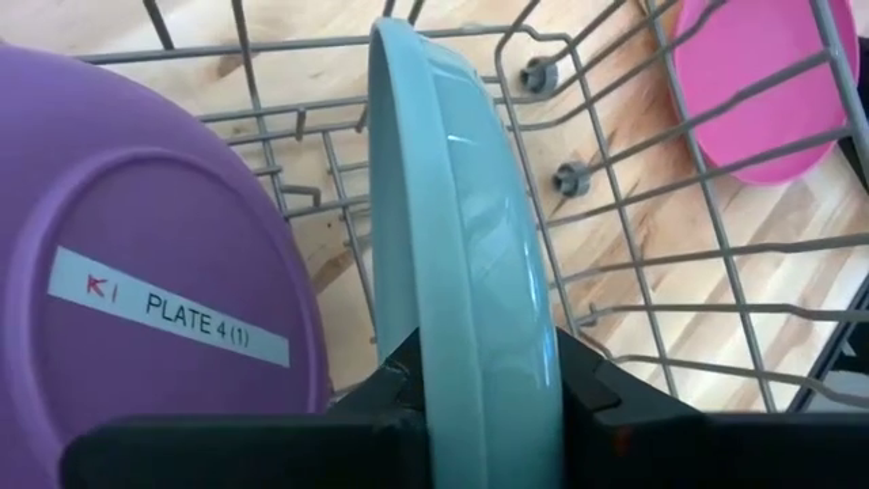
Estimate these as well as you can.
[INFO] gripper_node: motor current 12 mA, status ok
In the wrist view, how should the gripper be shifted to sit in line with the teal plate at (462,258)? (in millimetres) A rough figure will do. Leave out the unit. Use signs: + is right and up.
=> [-6, +32]
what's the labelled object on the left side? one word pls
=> Plate
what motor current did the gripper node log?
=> The gripper node logged a motor current of 12 mA.
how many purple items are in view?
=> Just one
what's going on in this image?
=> A black gripper holds a light blue dish on edge over a grey wire rack, with a purple plate on the left and a pink item at the upper right, all above a wooden surface.
